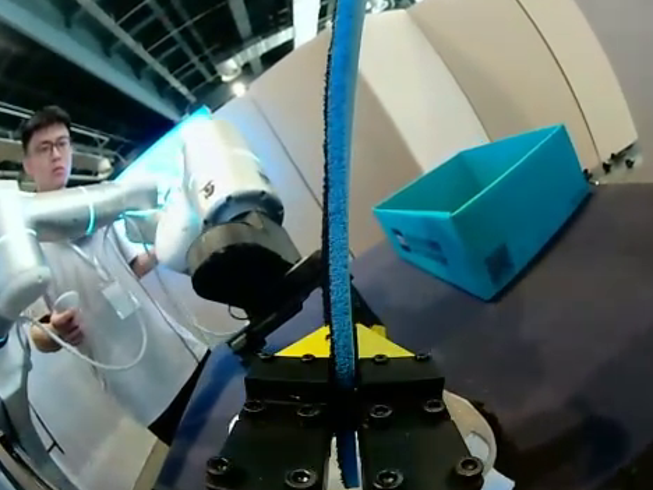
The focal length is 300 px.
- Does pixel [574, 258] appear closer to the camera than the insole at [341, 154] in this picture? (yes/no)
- no
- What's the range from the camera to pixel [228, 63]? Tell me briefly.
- The camera sees pixel [228, 63] at a depth of 486.2 centimeters.
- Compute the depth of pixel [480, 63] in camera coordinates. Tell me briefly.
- Looking through the camera, pixel [480, 63] is about 158.9 centimeters away.
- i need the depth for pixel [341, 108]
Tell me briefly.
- The range from the camera to pixel [341, 108] is 6.9 centimeters.
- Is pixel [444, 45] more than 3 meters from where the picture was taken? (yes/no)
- no
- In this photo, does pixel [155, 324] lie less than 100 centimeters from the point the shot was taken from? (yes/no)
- yes
